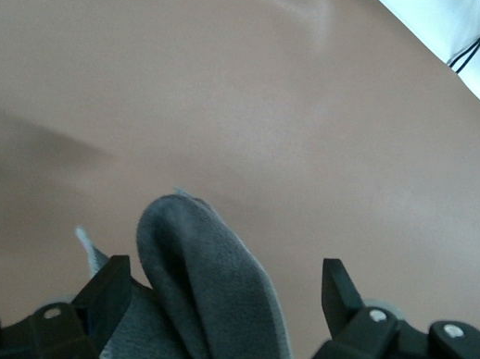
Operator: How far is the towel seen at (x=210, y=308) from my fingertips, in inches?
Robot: Something like 0.6 inches.
